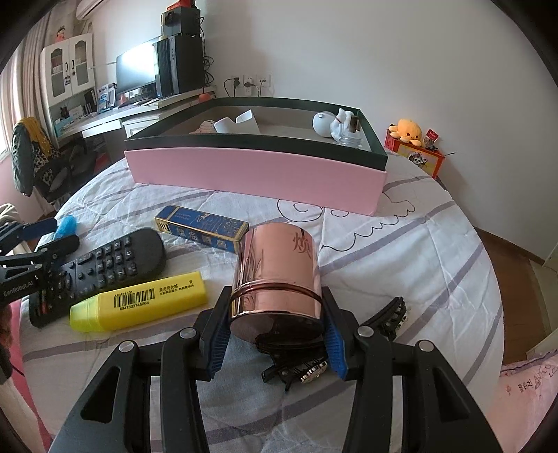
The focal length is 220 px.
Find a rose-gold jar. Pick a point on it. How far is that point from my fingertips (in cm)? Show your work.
Where the fingertips would meet: at (276, 298), depth ≈ 12.9 cm
Rose-gold jar: at (276, 299), depth ≈ 8.4 cm
Ahead = object depth - fingertip depth = 8.4 - 12.9 = -4.5 cm
Right of the fingertips ≈ -0.1 cm
Down from the fingertips ≈ -1.2 cm
Straight-line distance = √(ahead² + right² + down²) = √((-4.5)² + (-0.1)² + (-1.2)²) = 4.7 cm
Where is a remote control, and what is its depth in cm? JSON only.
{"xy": [134, 258], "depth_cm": 12.5}
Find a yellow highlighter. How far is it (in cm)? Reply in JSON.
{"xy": [138, 304], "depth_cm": 10.3}
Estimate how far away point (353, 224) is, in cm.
17.2
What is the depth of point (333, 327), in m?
0.08
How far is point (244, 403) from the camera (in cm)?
8.0
